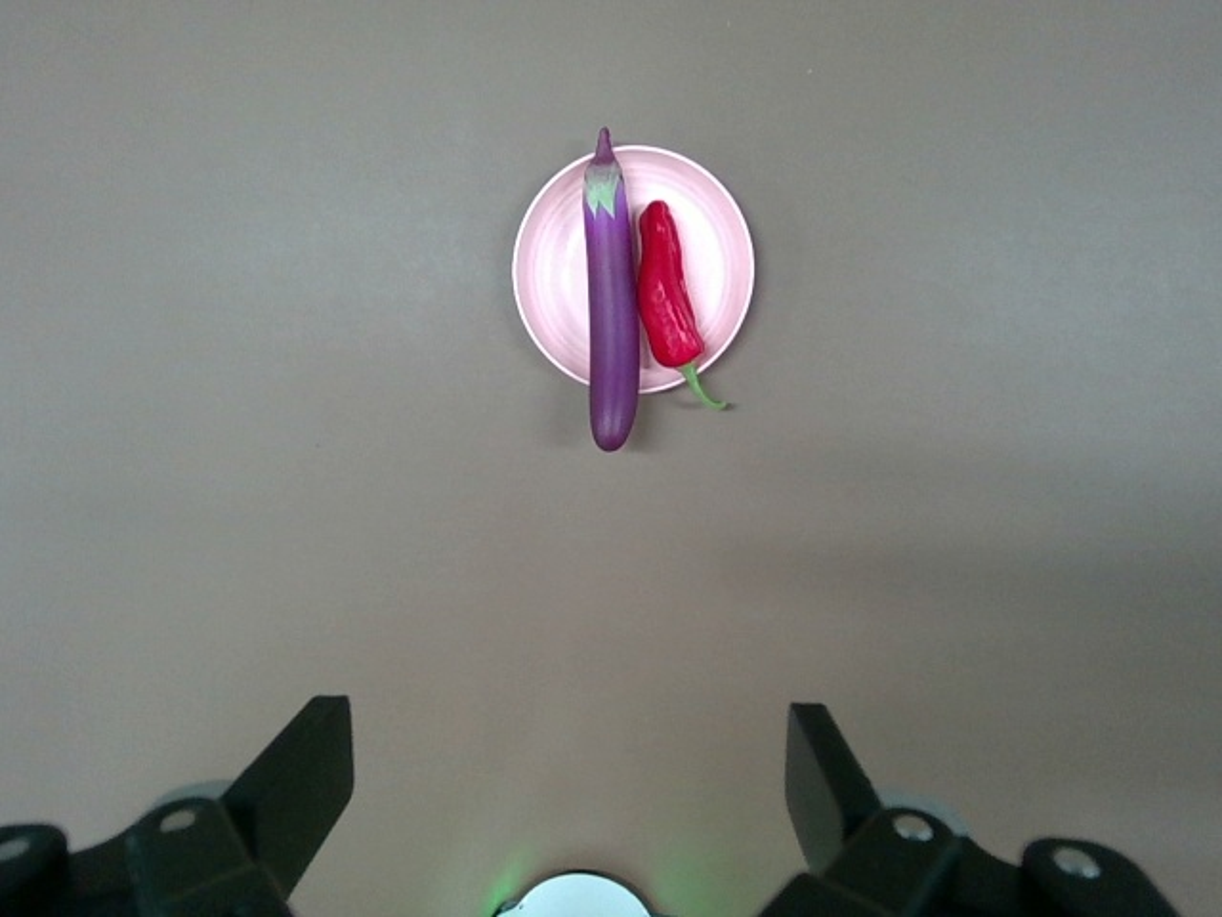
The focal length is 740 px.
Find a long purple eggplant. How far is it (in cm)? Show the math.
Pixel: (608, 224)
Endpoints: (606, 128), (617, 447)
Size in the image = sqrt((617 - 606)**2 + (447 - 128)**2) = 319 px
Real size ~ 25.3 cm
Depth = focal length * real size / size in the image = 740 * 25.3 / 319 = 58.7 cm
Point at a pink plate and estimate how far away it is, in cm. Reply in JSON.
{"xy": [548, 249], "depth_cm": 62.2}
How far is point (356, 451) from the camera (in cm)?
66.9
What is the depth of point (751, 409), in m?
0.644
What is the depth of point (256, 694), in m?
0.716
